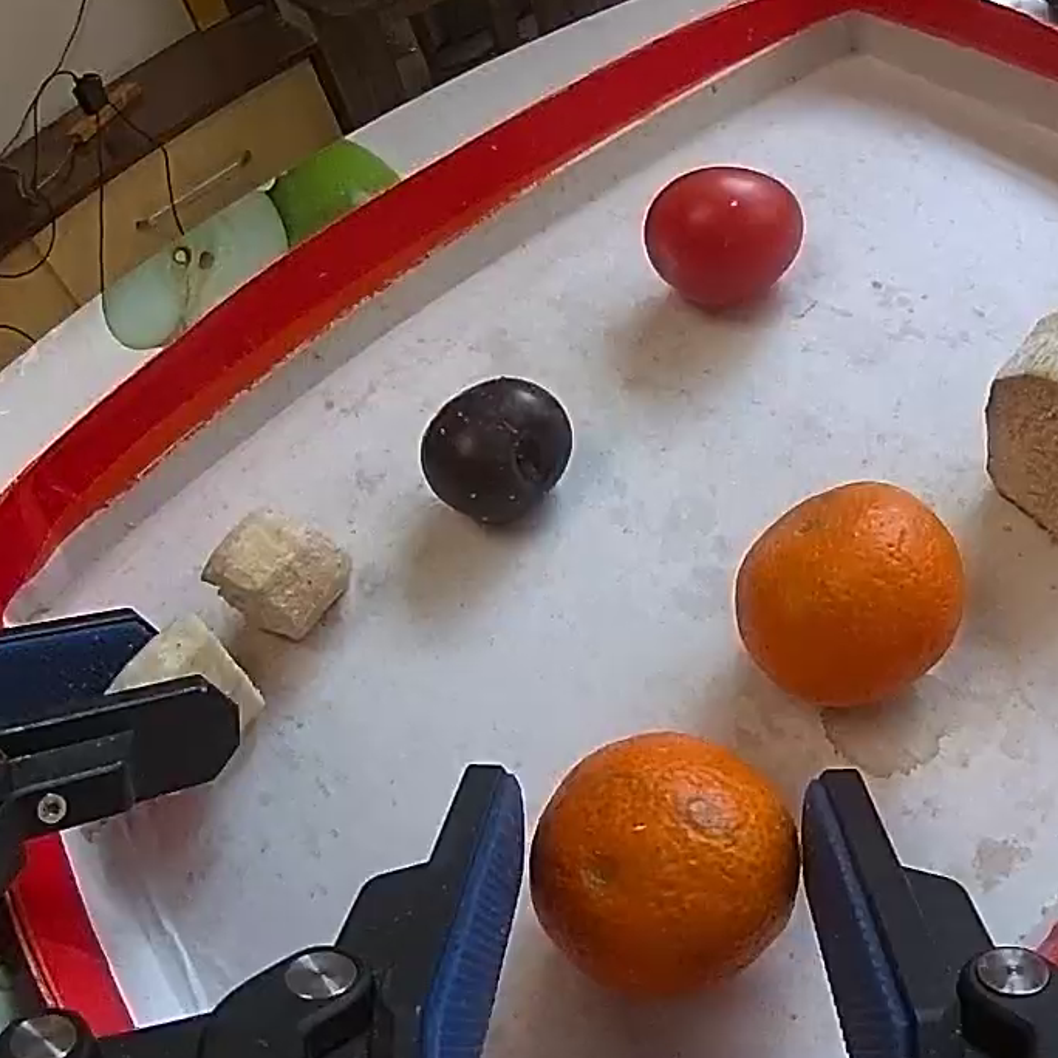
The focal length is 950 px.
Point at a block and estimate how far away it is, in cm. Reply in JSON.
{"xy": [280, 568], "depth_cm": 16.1}
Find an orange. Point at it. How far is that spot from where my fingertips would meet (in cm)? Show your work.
Where the fingertips would meet: at (661, 811), depth ≈ 12.9 cm
Orange: at (667, 854), depth ≈ 10.3 cm
Forward = object depth - fingertip depth = 10.3 - 12.9 = -2.6 cm
Right of the fingertips ≈ 0.0 cm
Down from the fingertips ≈ -0.2 cm
Straight-line distance = √(forward² + right² + down²) = √((-2.6)² + 0.0² + (-0.2)²) = 2.6 cm
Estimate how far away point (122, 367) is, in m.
0.23
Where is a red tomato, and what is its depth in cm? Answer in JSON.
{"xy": [718, 226], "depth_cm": 18.9}
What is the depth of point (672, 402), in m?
0.19
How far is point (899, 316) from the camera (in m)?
0.20
